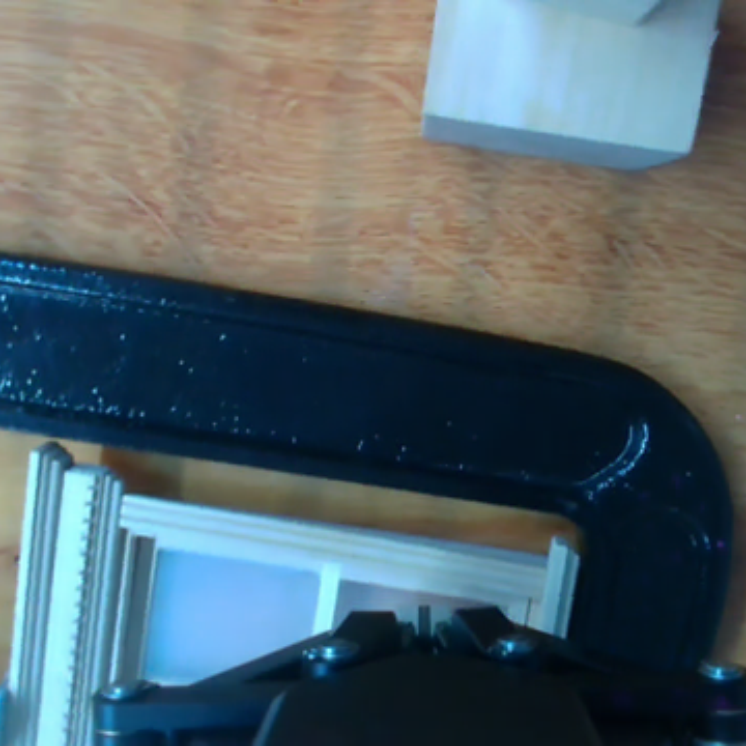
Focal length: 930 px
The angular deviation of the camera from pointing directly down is 9 deg.
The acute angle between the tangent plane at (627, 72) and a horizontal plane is 6 deg.
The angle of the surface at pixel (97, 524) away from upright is 55 deg.
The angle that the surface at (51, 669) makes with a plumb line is 82 deg.
